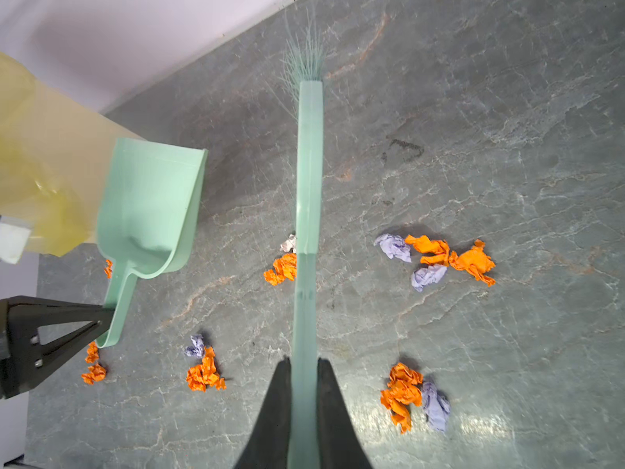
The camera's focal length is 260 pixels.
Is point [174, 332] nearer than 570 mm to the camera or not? Yep.
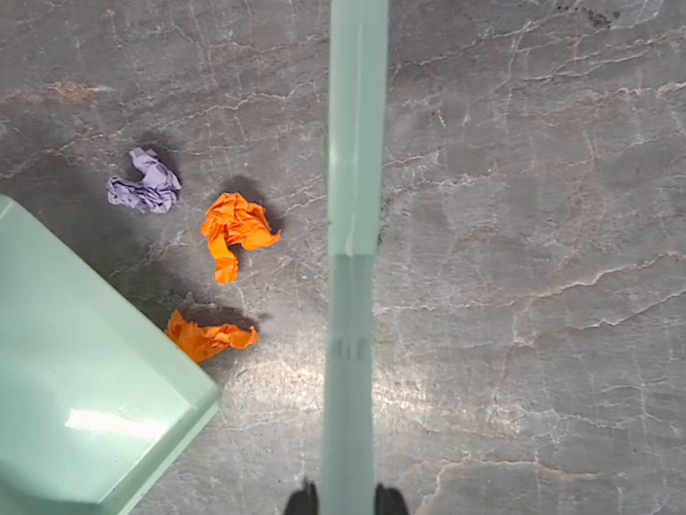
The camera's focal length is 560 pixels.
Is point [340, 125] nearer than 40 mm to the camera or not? Nope.
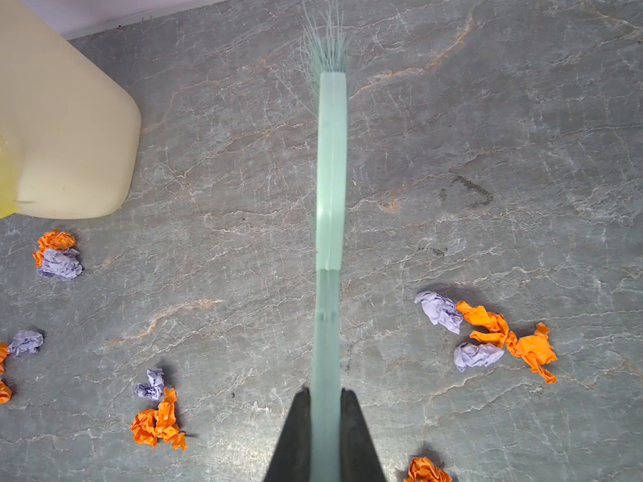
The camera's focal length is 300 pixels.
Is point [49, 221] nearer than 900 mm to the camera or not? Yep.
